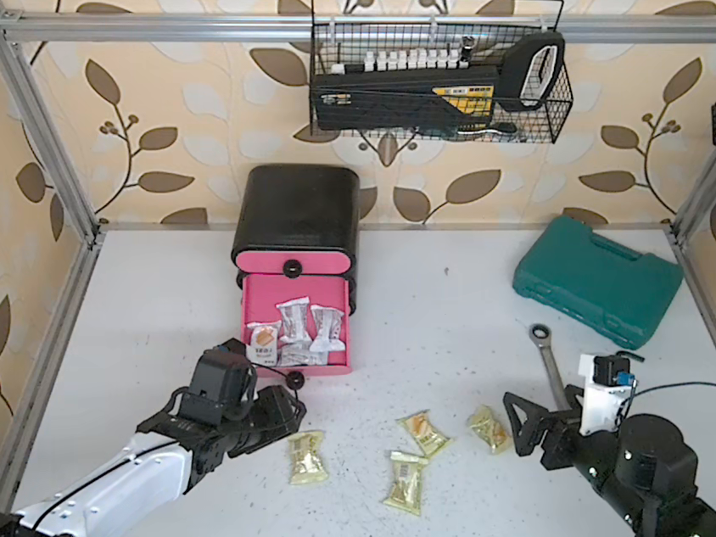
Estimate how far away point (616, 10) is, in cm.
92.2
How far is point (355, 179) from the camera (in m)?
1.092
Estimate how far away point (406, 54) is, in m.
0.838
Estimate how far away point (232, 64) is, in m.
0.999
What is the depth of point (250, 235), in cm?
100.1
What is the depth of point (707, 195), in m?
1.177
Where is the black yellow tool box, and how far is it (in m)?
(434, 97), 0.841 m
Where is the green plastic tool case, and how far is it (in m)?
(623, 290), 1.092 m
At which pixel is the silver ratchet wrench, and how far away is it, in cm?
(539, 333), 106.6 cm
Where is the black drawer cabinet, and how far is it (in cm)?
(306, 219), 101.3 cm
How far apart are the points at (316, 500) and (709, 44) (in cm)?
91.9
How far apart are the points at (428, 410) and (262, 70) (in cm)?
60.3
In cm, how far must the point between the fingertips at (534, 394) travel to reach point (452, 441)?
18.0
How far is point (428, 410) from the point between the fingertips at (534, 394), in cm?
21.1
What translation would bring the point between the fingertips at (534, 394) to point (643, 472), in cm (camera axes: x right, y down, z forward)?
4.4, 4.1, -20.3
